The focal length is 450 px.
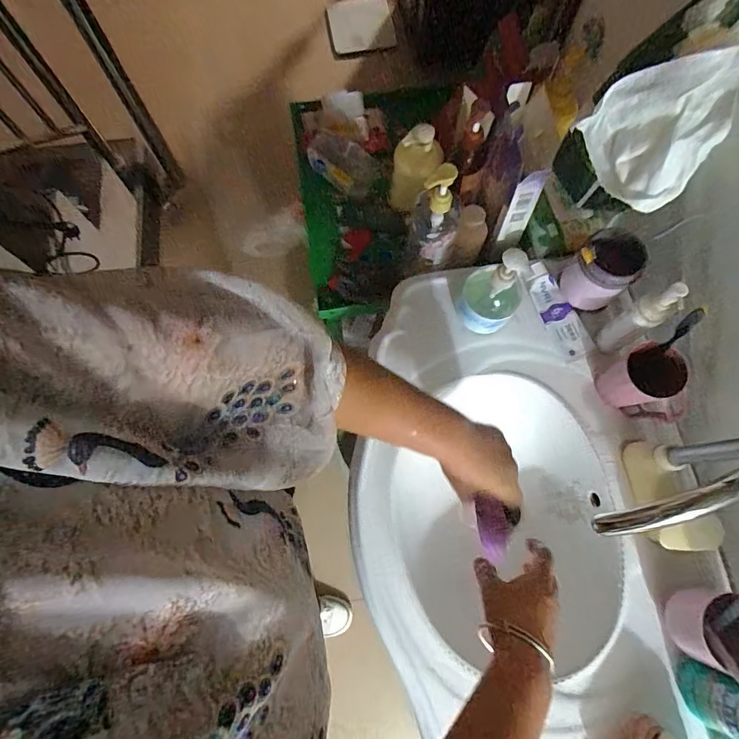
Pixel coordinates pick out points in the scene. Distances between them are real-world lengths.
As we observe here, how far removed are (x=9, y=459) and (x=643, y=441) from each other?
2.321ft

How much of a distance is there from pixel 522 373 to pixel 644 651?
39.7cm

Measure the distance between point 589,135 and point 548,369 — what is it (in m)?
0.33

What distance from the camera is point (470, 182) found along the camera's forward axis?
0.76 metres

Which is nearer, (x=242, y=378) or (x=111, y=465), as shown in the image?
(x=111, y=465)

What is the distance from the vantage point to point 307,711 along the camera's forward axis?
330 mm

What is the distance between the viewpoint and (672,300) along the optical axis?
0.55 meters

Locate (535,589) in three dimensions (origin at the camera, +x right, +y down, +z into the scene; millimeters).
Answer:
(162, 214, 436)

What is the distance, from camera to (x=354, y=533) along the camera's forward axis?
2.052 feet

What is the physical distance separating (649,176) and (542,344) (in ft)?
0.97

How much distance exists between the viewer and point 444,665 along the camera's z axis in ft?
1.88

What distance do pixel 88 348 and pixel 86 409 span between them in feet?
0.12

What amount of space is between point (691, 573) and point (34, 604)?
71.0 cm

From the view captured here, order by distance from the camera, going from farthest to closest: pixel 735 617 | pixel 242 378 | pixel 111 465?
pixel 735 617, pixel 242 378, pixel 111 465

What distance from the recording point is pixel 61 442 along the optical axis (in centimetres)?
20.8

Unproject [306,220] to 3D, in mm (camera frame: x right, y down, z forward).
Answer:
(-159, -374, 1123)

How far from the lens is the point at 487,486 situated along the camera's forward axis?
0.48 meters

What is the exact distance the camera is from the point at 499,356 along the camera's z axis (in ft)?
2.31

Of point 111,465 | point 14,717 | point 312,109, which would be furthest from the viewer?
point 312,109

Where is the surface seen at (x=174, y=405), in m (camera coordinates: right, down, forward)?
(-0.127, 0.024, 0.292)

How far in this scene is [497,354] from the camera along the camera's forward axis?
706 millimetres

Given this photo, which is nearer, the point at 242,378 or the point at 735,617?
the point at 242,378

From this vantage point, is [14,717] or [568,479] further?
[568,479]
